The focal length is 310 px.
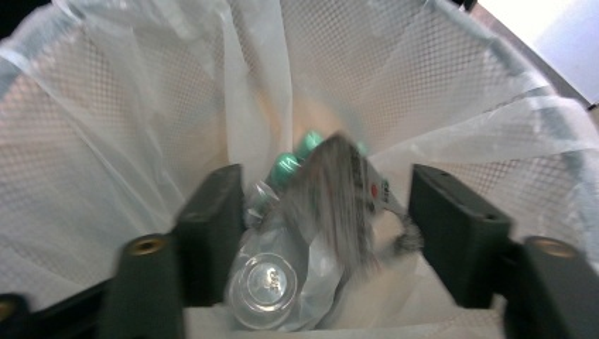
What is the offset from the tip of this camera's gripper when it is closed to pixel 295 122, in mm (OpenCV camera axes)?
(-11, -45, 138)

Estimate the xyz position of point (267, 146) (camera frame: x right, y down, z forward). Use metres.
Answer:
(-0.028, -0.020, 0.273)

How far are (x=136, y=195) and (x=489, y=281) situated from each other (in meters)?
0.184

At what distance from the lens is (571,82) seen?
1326 millimetres

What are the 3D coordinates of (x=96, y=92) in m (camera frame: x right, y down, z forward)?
(-0.097, -0.037, 0.147)

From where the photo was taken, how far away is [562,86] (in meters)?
1.357

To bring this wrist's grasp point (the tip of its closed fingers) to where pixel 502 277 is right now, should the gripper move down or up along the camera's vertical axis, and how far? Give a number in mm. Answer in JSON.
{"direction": "down", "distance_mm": 18}

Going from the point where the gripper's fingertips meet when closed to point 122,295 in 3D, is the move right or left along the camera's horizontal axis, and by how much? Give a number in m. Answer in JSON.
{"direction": "left", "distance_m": 0.038}

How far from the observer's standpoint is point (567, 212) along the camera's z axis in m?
0.113

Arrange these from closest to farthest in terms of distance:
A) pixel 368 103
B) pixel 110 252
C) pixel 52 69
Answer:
pixel 52 69, pixel 110 252, pixel 368 103

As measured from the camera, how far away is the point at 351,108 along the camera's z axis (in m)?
0.234

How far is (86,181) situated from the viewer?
147 millimetres

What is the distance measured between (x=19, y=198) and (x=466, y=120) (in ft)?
0.643

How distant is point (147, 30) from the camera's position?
6.05 inches

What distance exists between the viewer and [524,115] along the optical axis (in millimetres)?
136

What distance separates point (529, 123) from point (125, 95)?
0.646 ft

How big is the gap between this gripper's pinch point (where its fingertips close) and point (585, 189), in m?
0.098

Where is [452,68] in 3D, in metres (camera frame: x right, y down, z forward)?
(0.083, -0.054, 0.165)

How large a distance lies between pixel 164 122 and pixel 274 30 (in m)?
0.092

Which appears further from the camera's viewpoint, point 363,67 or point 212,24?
point 363,67

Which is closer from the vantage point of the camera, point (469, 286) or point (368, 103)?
point (469, 286)

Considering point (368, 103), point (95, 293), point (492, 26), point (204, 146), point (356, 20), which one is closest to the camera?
point (95, 293)

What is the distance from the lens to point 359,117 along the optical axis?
0.776 feet

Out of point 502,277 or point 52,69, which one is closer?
point 502,277

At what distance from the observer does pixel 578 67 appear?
1.285 meters

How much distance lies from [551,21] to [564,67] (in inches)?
7.93

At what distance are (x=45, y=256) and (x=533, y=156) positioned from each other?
206 millimetres
